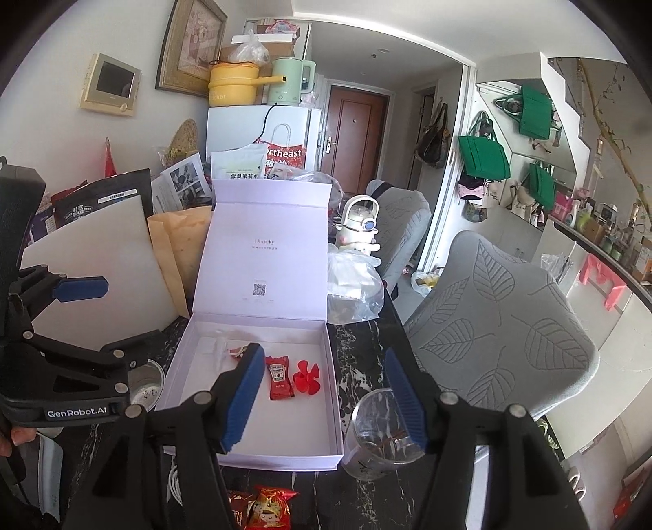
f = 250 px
[request] Locate a green kettle with one point.
[reply] (290,81)
[request] What's the camera's distance to the brown entrance door? Tell me briefly.
[reply] That's 346.7cm.
[request] the depth at the dark marble-patterned table at (359,350)? Tell me briefly.
[reply] I'd estimate 43.3cm.
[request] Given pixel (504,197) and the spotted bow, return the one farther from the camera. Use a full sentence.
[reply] I can't tell, because I don't see any spotted bow.
[request] Would you say the yellow pot or pixel (168,419) is farther from the camera? Tell me briefly.
[reply] The yellow pot, I'd say.
